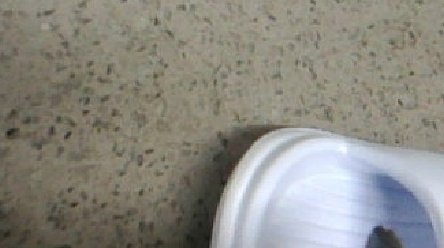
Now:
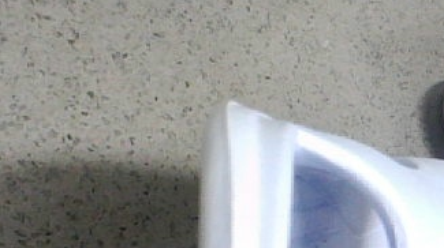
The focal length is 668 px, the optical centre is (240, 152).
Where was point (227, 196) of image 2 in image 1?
moved
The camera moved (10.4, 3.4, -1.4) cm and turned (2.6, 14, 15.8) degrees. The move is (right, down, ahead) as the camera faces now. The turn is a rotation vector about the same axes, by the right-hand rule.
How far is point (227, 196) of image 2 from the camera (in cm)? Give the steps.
In image 1: it moved, so can't triangulate
Estimated depth ≈ 11.4 cm
